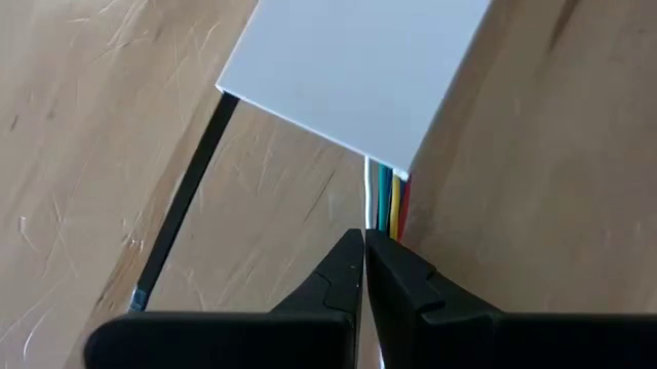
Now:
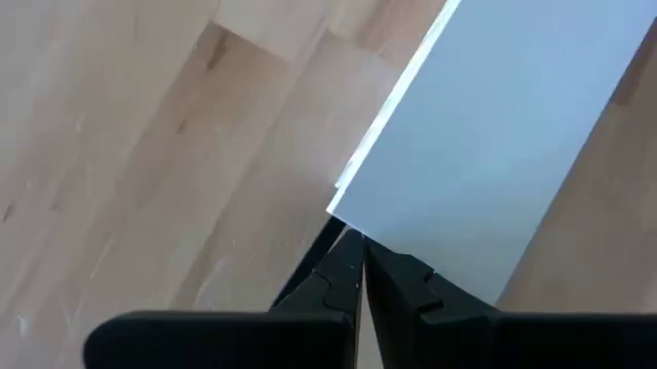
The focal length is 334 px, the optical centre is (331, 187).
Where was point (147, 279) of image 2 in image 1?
[122, 166]
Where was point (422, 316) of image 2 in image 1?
on the gripper
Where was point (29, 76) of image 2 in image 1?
out of view
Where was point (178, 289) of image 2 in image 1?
[150, 175]
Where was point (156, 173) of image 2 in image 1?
[131, 66]
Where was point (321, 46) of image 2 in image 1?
out of view
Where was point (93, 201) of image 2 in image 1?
[76, 97]
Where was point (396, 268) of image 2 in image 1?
on the gripper
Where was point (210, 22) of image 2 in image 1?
out of view
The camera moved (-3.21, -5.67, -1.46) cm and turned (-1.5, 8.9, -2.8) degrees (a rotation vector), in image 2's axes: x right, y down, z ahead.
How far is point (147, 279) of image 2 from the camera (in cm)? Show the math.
In image 1: (122, 166)
Lens distortion: small
With the camera's turn undone = (122, 166) rotated by (1.5, -8.9, 2.8) degrees = (42, 141)
Parallax in y = 141 - 279 = -138 px
Pixels from centre = 141 - 187 = -46 px
Depth = (focal length * move down - pixels from centre * move ahead) / parallax = (334 * (-5.67) - (-46) * (-1.46)) / (-138) = (-1893.78 - 67.16) / (-138) = -1960.94 / (-138) = 14.2 cm
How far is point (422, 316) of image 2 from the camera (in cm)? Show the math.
In image 1: it moves with the camera, so can't triangulate
Depth by eye ~ 5.7 cm
